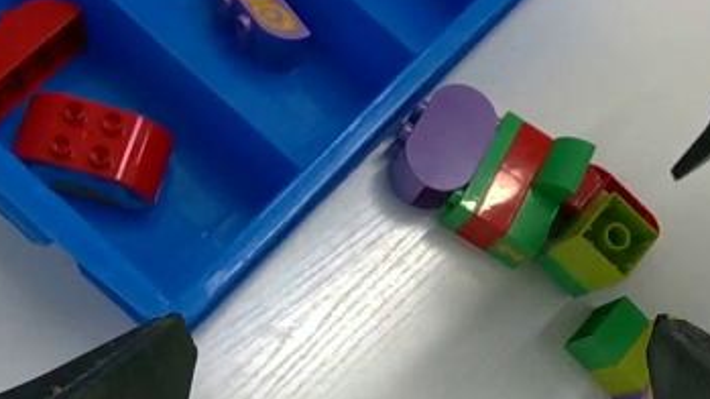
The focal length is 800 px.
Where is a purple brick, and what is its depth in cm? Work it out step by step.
Pixel: (442, 141)
Edge pixels: (405, 199), (477, 91)
Apparent span = sqrt((477 - 405)^2 + (199 - 91)^2) = 130 px
Physical span: about 6.9 cm
Distance from the camera = focal length * physical span / apparent span = 800 * 6.9 / 130 = 42.5 cm
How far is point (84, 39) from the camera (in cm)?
37.5
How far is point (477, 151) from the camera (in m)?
0.41
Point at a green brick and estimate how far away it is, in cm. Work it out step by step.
Pixel: (570, 157)
Edge pixels: (549, 198), (579, 140)
Apparent span = sqrt((579 - 549)^2 + (198 - 140)^2) = 65 px
Physical span: about 3.5 cm
Distance from the camera = focal length * physical span / apparent span = 800 * 3.5 / 65 = 43.1 cm
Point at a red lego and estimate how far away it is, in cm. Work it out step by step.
Pixel: (94, 151)
Edge pixels: (80, 197), (103, 104)
Apparent span = sqrt((103 - 80)^2 + (197 - 104)^2) = 96 px
Physical span: about 4.3 cm
Distance from the camera = focal length * physical span / apparent span = 800 * 4.3 / 96 = 35.8 cm
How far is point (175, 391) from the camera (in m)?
0.14
